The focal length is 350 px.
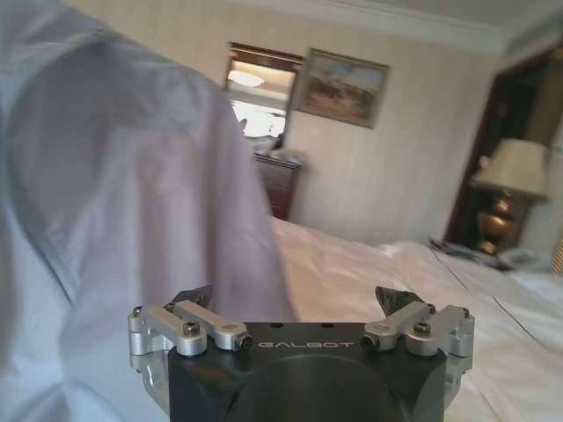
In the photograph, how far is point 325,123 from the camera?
349.1cm

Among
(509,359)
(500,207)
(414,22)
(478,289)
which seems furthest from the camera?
(414,22)

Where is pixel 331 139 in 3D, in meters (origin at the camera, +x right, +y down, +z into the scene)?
(0.549, -0.757, 3.508)

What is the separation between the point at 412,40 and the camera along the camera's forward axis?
10.855ft

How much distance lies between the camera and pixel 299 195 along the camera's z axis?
3.621 m

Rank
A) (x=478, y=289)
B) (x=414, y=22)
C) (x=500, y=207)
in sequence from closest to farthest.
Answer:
(x=478, y=289) → (x=500, y=207) → (x=414, y=22)

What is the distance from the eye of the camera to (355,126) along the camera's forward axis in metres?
3.466

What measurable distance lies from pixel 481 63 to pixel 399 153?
1.126 m

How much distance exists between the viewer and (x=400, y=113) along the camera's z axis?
341.1 centimetres

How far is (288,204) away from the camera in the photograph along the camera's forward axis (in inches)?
124.03

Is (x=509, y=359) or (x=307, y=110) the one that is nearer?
(x=509, y=359)

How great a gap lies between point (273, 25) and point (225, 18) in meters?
0.489

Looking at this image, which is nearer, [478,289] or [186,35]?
[478,289]

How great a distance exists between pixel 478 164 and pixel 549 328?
293.3 centimetres

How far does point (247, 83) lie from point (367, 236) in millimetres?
1995

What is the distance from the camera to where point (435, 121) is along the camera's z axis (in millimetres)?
3388

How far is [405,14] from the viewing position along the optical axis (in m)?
3.276

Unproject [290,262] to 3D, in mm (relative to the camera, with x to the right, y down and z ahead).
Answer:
(41, 148, 1045)

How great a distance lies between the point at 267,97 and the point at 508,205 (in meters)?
2.337

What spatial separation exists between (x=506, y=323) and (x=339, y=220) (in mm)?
2889

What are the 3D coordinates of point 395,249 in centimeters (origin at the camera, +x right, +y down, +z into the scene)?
(55.3, 16.8, 161.0)

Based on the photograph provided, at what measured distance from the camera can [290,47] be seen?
342.4 cm

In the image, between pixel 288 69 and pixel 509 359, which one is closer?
pixel 509 359
